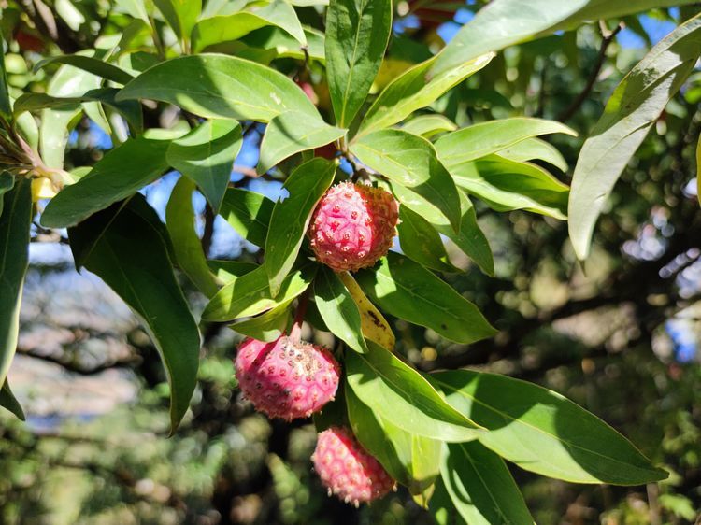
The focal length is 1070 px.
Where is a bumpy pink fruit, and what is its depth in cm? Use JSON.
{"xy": [286, 376], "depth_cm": 30.3}
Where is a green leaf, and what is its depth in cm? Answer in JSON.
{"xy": [145, 287], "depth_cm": 31.2}
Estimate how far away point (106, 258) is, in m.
0.32
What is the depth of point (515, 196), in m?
0.31
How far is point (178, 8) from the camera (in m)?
0.33
